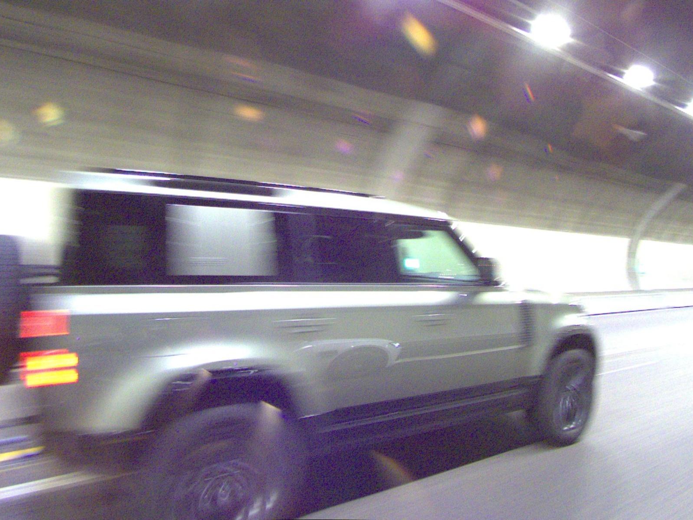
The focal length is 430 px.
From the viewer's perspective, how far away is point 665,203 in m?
26.3

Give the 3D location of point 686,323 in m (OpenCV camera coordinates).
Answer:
(9.11, 1.62, 11.99)

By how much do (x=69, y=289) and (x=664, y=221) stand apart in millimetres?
33766

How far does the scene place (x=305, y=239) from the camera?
8.07 feet

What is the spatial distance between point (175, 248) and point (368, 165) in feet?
41.3

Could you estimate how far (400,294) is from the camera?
2962 millimetres

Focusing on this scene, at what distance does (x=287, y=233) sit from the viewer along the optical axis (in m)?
2.53

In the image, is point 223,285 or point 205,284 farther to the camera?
point 223,285

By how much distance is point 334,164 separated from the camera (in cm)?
1357

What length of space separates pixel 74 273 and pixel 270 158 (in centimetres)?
1094

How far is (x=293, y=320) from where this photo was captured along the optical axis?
7.49 feet

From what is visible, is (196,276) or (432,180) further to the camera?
(432,180)

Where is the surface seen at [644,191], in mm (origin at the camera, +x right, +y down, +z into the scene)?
(16093, -3535, 24077)

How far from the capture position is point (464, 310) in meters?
3.14

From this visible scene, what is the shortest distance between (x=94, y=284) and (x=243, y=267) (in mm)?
2049

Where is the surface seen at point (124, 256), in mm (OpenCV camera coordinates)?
(-1080, -16, 2018)

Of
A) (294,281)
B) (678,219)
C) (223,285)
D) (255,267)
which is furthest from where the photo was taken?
(678,219)

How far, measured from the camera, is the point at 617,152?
19817 mm

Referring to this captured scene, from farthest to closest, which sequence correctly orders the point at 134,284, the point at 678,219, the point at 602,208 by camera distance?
the point at 678,219, the point at 602,208, the point at 134,284

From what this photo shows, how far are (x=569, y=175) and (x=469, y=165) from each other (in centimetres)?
644

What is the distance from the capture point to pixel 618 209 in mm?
24046

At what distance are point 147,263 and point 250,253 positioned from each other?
180 centimetres

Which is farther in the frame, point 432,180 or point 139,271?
point 432,180
